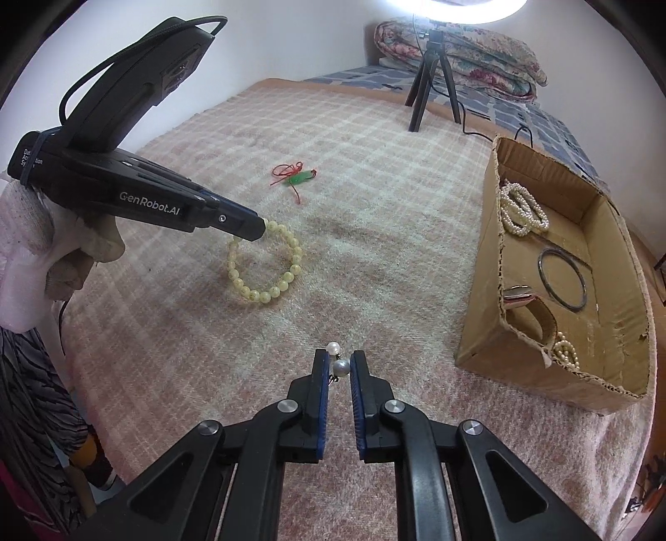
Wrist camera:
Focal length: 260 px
The z-distance from the camera to point x=443, y=326 is 16 centimeters.
Along the camera's viewing axis, point x=136, y=363 is 15 centimeters out.
Along the camera's viewing axis, point x=540, y=222 is 19 centimeters out.
